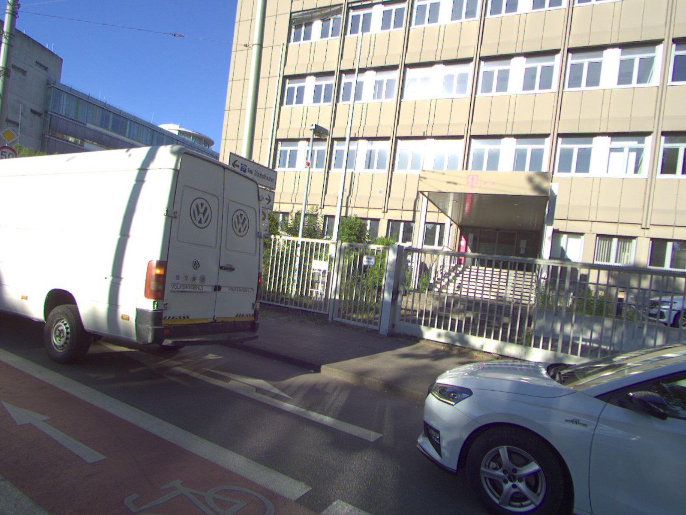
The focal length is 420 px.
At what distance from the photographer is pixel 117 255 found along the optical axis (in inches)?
179

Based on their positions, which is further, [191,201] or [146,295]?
[191,201]

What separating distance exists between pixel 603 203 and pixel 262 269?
76.2 feet

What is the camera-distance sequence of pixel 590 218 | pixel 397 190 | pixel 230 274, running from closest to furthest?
1. pixel 230 274
2. pixel 590 218
3. pixel 397 190

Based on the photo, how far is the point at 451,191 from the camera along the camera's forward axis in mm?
16647

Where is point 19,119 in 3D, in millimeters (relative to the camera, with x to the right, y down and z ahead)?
(-42695, -17398, 54510)

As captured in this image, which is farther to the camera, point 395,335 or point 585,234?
point 585,234

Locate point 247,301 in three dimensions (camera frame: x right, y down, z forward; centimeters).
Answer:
(-130, 58, 564)

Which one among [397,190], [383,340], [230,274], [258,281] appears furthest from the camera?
[397,190]

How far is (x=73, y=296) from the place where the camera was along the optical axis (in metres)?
4.80

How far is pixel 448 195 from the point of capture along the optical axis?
17.4 metres

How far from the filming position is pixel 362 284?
14276 mm

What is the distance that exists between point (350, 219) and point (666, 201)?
643 inches

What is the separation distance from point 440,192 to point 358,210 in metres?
12.4

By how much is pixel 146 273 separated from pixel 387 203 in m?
24.4

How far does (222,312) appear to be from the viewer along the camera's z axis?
17.1 ft

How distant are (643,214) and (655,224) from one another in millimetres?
712

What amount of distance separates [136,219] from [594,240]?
2445cm

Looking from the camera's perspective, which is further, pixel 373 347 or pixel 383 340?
pixel 383 340

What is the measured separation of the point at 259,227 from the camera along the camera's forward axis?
585cm

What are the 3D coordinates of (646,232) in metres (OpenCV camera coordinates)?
(15.53, -1.20, 22.40)

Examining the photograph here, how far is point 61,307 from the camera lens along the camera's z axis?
17.6ft

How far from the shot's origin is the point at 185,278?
462cm
